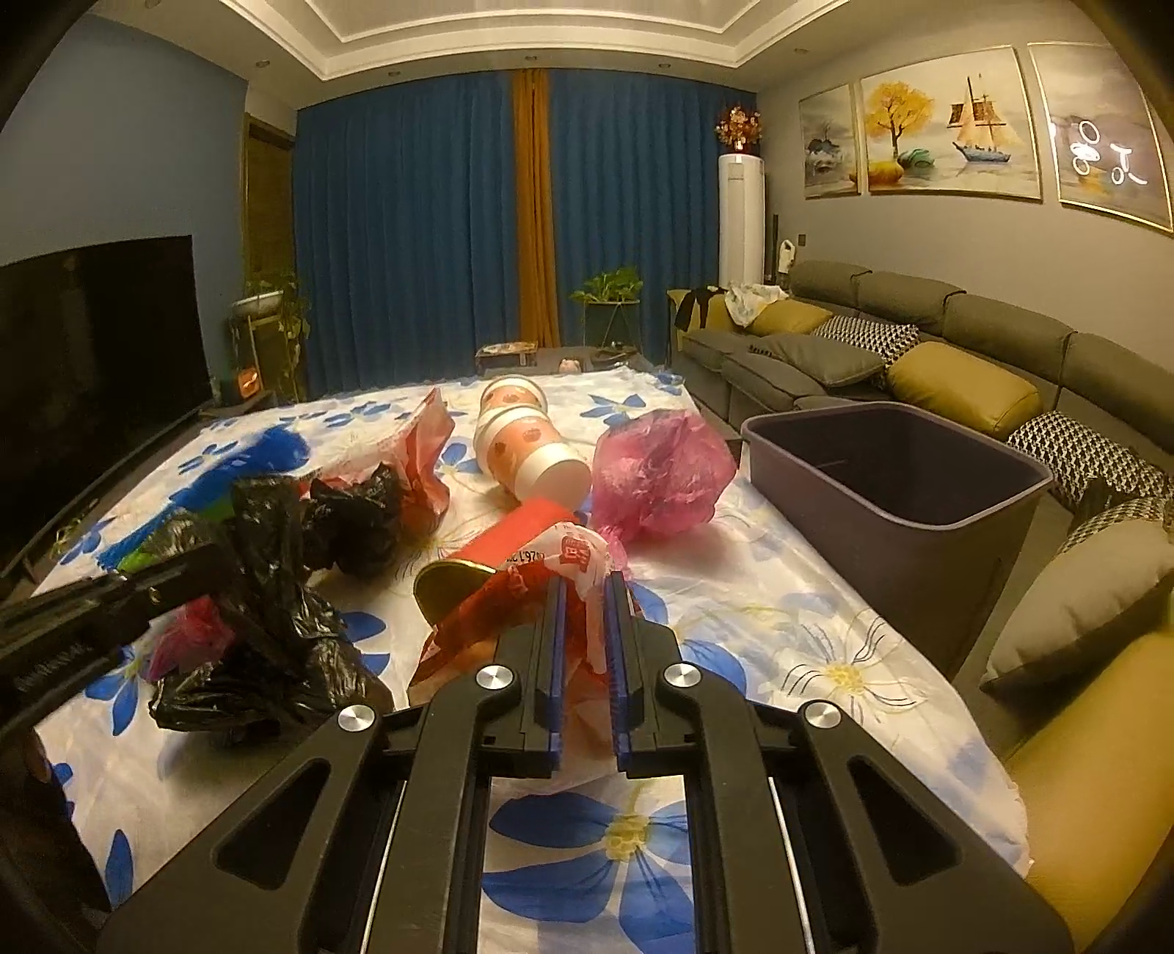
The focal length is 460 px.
Can you estimate how wide the pink bag at 662,468 actually is? Answer: about 10.2 cm
Which has the larger depth value, the dark bin or the pink bag at 662,468? Answer: the dark bin
